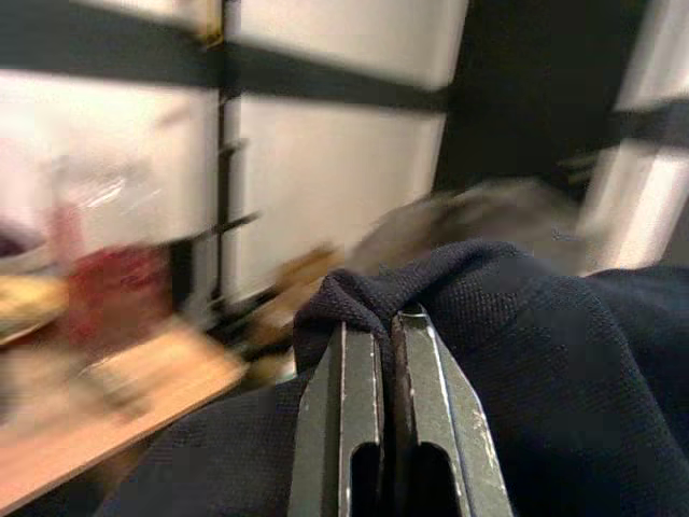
Question: how far apart point (78, 404) and point (560, 448)
I need it in centimeters.
Answer: 57.6 centimetres

Question: Tell me the distance from the viewpoint to point (666, 439). I need it in centimeters.
Answer: 8.6 centimetres

Question: Give me the depth of point (648, 329). I need it in centimeters.
Answer: 11.2 centimetres

Question: What's the distance between point (418, 337) and point (426, 275) (centimeters)?
Answer: 2.2 centimetres

Question: Give me the direct distance from point (648, 329) to point (666, 439). I need it in centimeters.
Answer: 3.4 centimetres

Question: So how far away from us is point (560, 448) in this picture (centimeters)?
Answer: 8.7 centimetres

Question: In terms of depth, which comes first from the camera: point (78, 404) or point (418, 337)?
Answer: point (418, 337)

Question: Give the depth of point (426, 275) relative to the camera. I need it in centimeters.
Answer: 10.2 centimetres

